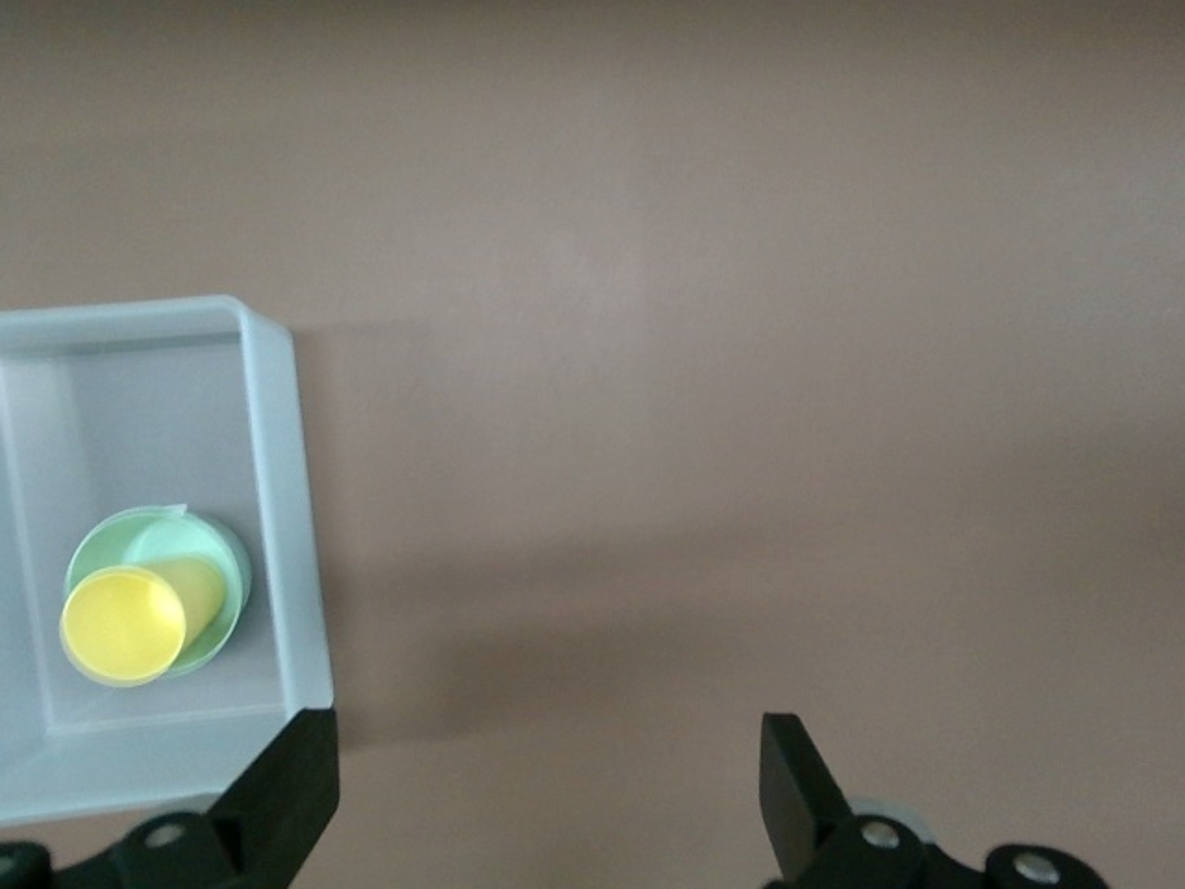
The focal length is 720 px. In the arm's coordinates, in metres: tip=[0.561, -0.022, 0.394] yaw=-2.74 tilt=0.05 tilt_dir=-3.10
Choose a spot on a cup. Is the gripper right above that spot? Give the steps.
Cup: pixel (121, 626)
Going straight down, the gripper lands at: (560, 477)
Offset right in the image ~ -0.271 m
Offset up in the image ~ -0.067 m
Image right, in the arm's axes = (cos(yaw), sin(yaw)) = (cos(-2.74), sin(-2.74)) = (-0.920, -0.391)
Image up, in the arm's axes = (-sin(yaw), cos(yaw)) = (0.391, -0.920)
Move = offset right * image right + offset up * image up = -0.271 * (-0.920, -0.391) + (-0.067) * (0.391, -0.920) = (0.223, 0.168) m
Goal = tip + move = (0.561, -0.022) + (0.223, 0.168) = (0.784, 0.146) m
Length of the move = sqrt(0.223**2 + 0.168**2) = 0.279 m
Lined up (within 0.02 m)? 0.279 >= 0.02, so no
